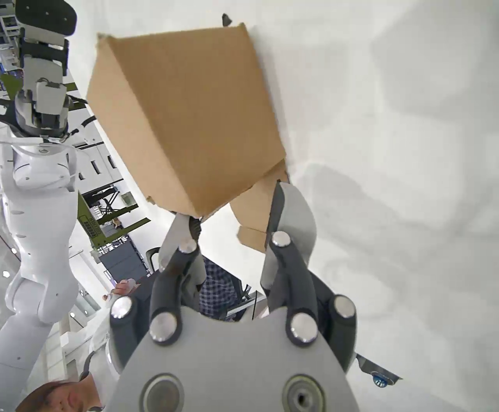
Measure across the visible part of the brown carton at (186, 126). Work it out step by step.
True size ≈ 8.5 cm
Edge pixels: (159, 33), (211, 212)
Apparent size = sqrt((211 - 159)^2 + (212 - 33)^2) = 186 px
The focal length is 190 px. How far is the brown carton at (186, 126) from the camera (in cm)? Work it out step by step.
Distance from the camera = focal length * true size / apparent size = 190 * 8.5 / 186 = 8.7 cm
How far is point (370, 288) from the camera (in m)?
0.134
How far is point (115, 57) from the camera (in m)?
0.067
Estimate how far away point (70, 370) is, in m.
2.856
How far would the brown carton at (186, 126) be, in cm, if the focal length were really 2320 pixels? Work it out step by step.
Distance from the camera = focal length * true size / apparent size = 2320 * 8.5 / 186 = 106.0 cm
